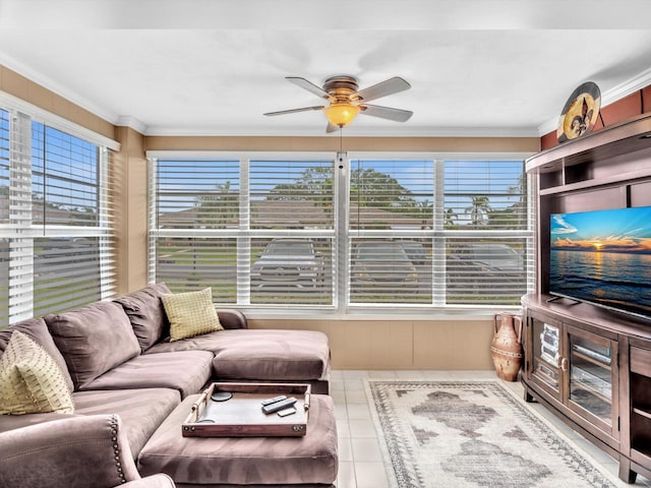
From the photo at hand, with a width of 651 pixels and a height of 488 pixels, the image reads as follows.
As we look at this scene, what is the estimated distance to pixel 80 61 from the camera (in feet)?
8.43

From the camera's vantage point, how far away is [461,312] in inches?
162

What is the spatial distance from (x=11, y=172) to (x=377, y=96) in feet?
8.08

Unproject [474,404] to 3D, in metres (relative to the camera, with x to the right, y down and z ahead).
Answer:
(1.23, 1.32, 3.22)

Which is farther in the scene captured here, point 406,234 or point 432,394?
point 406,234

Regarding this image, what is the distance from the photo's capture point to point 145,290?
3533 mm

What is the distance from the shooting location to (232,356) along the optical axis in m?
2.97

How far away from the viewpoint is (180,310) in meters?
3.50

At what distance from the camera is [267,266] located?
4.16 metres

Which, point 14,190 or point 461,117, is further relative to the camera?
point 461,117

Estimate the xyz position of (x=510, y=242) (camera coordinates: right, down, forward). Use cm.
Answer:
(194, -2, 412)

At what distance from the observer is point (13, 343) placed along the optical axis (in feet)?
6.29

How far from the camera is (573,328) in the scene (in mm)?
2621

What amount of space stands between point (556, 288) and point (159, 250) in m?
3.82

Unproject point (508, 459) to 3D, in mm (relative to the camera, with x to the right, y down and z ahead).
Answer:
(1130, 1332, 2422)

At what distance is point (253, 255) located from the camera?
4.17 metres

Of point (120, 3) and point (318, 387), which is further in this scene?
point (318, 387)

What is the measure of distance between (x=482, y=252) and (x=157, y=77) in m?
3.41

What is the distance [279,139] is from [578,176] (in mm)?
2804

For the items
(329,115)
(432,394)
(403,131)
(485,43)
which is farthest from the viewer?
(403,131)

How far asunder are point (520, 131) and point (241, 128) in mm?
2886

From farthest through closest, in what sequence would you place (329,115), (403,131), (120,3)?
1. (403,131)
2. (329,115)
3. (120,3)

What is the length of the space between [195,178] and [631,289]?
386cm
